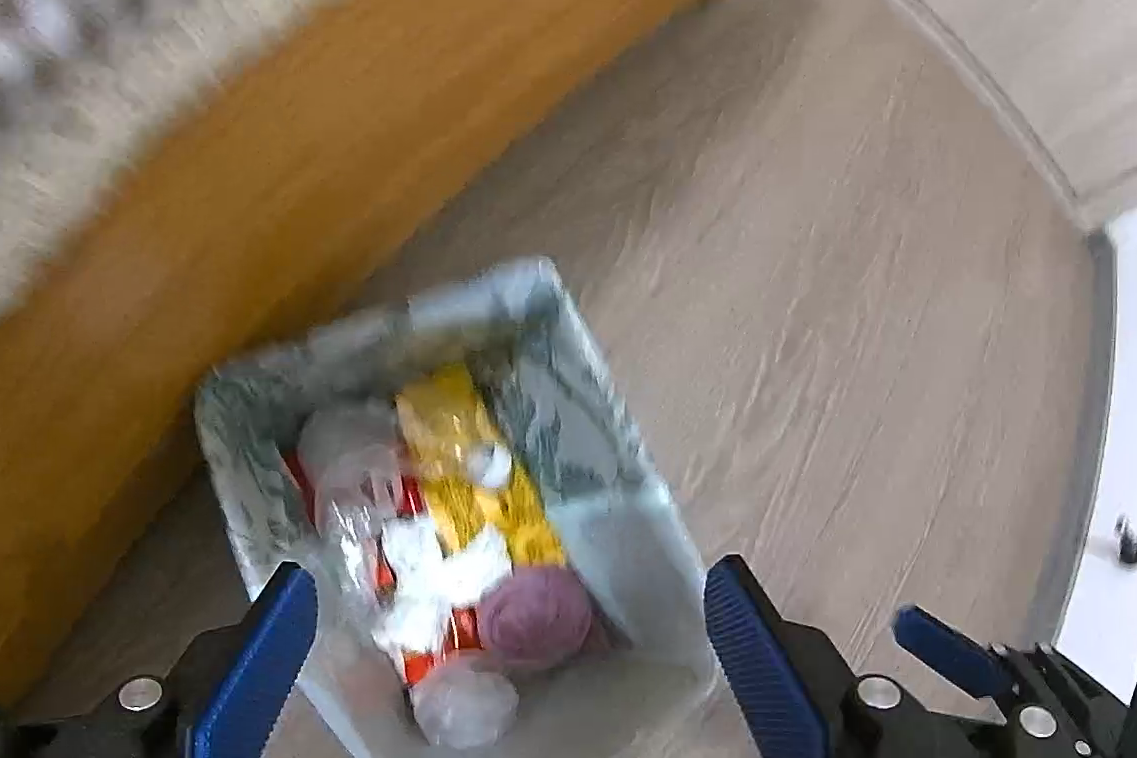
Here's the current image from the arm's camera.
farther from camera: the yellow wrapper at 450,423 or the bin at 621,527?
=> The yellow wrapper
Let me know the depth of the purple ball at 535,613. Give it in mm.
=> 379 mm
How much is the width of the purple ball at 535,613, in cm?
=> 7.5 cm
